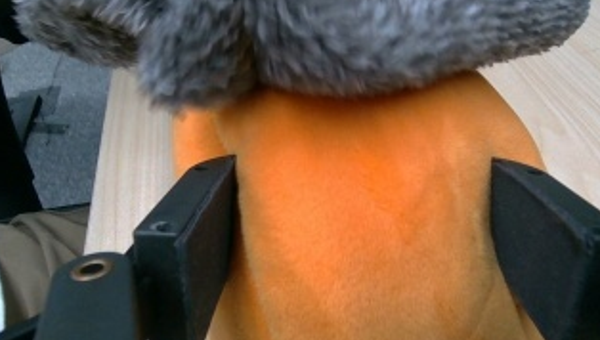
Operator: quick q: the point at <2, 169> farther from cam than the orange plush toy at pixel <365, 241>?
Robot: yes
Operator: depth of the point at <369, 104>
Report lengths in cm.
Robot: about 9.1 centimeters
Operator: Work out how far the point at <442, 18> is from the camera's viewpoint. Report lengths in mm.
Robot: about 93 millimeters
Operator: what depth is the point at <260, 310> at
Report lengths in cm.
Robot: about 7.9 centimeters
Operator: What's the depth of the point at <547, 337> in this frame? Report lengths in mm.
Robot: about 69 millimeters
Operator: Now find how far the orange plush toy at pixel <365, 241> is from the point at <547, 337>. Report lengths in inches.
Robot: about 1.4 inches
